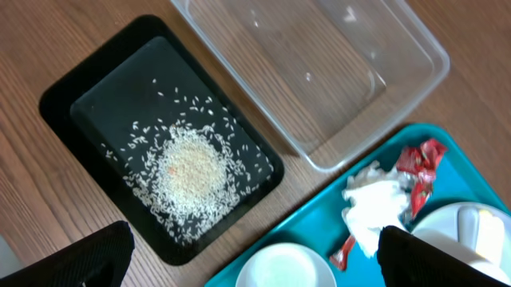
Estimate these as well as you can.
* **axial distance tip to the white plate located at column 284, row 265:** 16.5 centimeters
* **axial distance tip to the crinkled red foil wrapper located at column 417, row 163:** 18.9 centimeters
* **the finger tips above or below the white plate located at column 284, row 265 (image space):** Above
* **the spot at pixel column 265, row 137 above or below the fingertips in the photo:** Above
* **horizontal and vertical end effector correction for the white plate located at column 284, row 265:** 3.8 centimeters right and 22.3 centimeters down
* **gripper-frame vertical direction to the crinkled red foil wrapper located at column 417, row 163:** Down
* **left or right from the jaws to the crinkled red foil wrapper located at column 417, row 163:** Right
